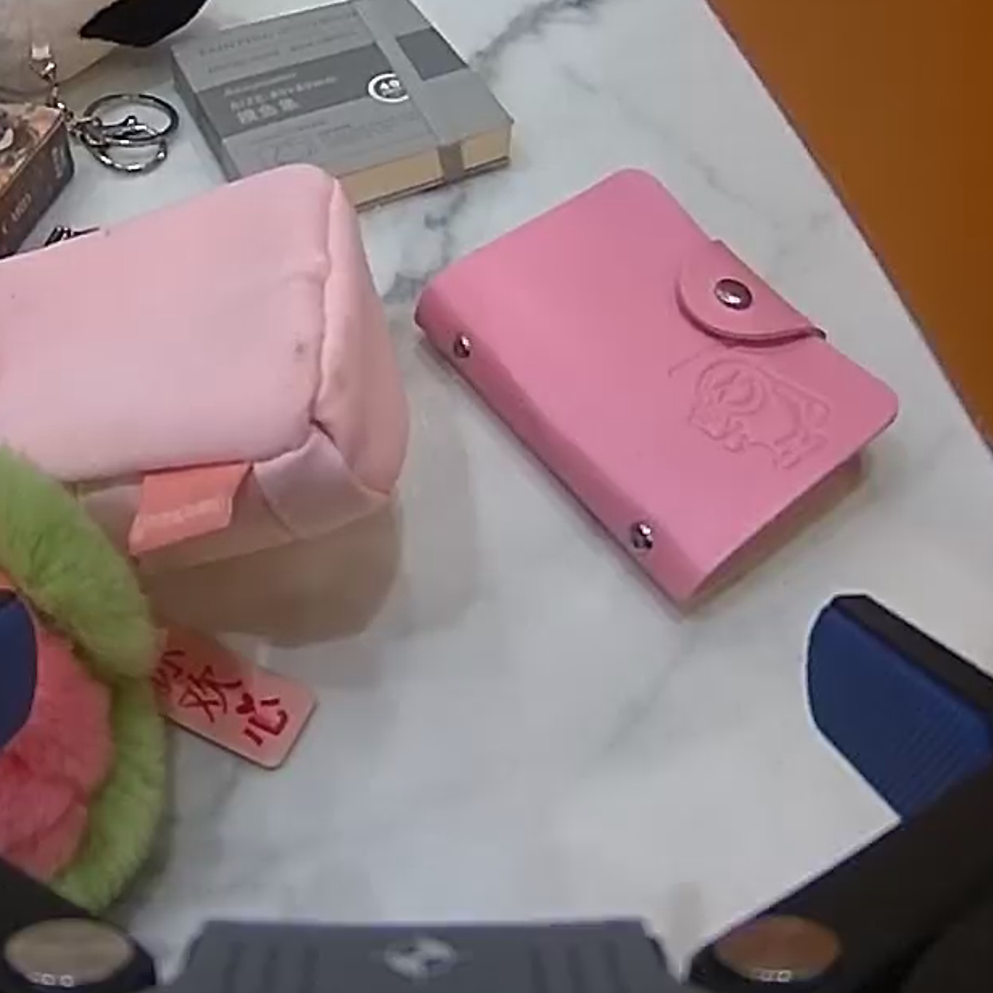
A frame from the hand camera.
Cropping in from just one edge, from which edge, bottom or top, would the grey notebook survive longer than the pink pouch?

Bottom

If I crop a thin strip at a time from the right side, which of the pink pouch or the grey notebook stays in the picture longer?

The pink pouch

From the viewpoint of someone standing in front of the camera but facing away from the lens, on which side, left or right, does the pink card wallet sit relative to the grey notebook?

Right

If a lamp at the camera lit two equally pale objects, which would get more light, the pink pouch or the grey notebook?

The pink pouch

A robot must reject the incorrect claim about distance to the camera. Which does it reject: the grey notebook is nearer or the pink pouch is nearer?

The grey notebook is nearer

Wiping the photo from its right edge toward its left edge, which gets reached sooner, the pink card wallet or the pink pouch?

The pink card wallet

